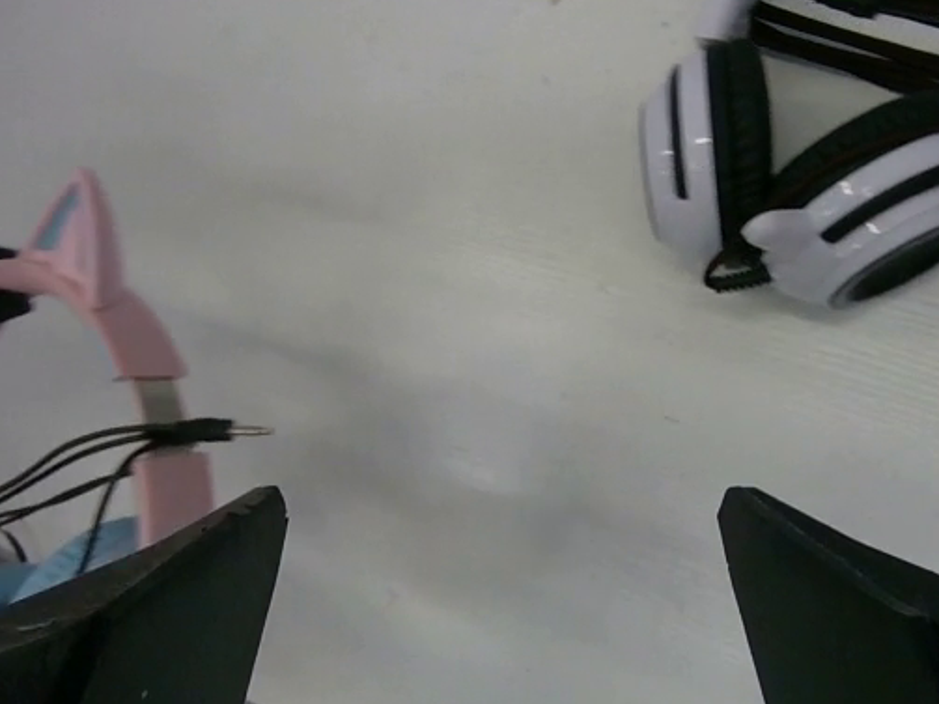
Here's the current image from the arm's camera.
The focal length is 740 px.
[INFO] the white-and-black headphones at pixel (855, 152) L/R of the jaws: Right
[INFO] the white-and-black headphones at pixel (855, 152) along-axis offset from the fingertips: 16 cm
